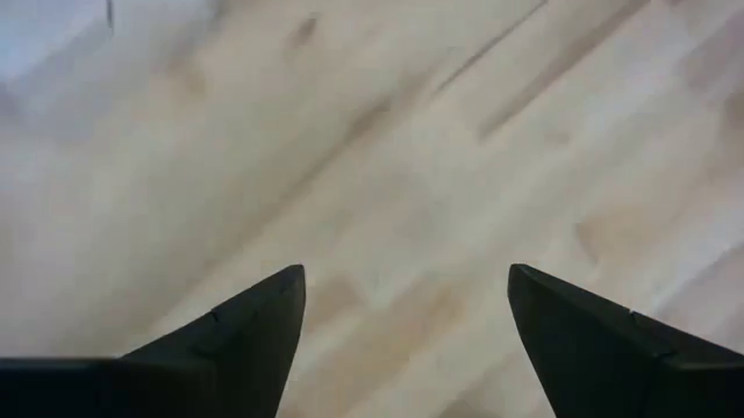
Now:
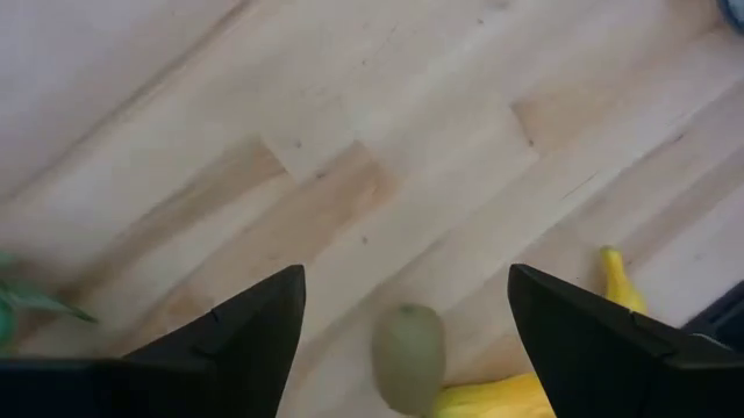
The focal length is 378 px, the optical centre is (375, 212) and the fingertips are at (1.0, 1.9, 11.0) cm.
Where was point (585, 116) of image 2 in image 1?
[647, 231]
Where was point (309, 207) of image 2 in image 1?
[387, 332]
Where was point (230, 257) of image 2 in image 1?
[315, 380]
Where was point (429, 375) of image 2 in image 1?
out of view
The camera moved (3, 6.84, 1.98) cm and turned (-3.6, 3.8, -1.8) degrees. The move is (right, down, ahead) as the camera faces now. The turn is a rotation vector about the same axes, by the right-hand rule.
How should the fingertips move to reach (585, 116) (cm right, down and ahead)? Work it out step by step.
Same point in image 1: (647, 231)
Lens distortion: small
Corrected for the turn = (647, 231) rotated by (3.6, -3.8, 1.8) degrees = (610, 215)
Shift in y = 215 − 116 = 99 px
Pixels from centre = 215 − 212 = 3 px
Depth = (focal length × move down − pixels from centre × move ahead) / shift = (378 × 6.84 − 3 × 1.98) / 99 = (2585.52 − 5.94) / 99 = 2579.58 / 99 = 26.1 cm
Right of the camera ≈ 14.7 cm
Down from the camera ≈ -6.7 cm
Offset = (right, down, depth) − fingertips = (14.7, -6.7, 26.1) − (1.0, 1.9, 11.0) = (13.7, -8.6, 15.1) cm
Between the fingers? no
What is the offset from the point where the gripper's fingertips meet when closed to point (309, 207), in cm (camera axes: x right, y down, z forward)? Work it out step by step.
Same point in image 1: (387, 332)
Lens distortion: small
Corrected for the turn = (387, 332) rotated by (3.6, -3.8, 1.8) degrees = (359, 306)
Shift in y = 306 − 207 = 99 px
Pixels from centre = 306 − 212 = 94 px
Depth = (focal length × move down − pixels from centre × move ahead) / shift = (378 × 6.84 − 94 × 1.98) / 99 = (2585.52 − 186.12) / 99 = 2399.4 / 99 = 24.2 cm
Right of the camera = (x − centre x) × depth / focal length = (309 − 375) × 24.2 / 378 = -4.2 cm
Down from the camera = (y − centre y) × depth / focal length = (207 − 212) × 24.2 / 378 = -0.3 cm
Offset = (right, down, depth) − fingertips = (-4.2, -0.3, 24.2) − (1.0, 1.9, 11.0) = (-5.2, -2.2, 13.2) cm
Between the fingers? no
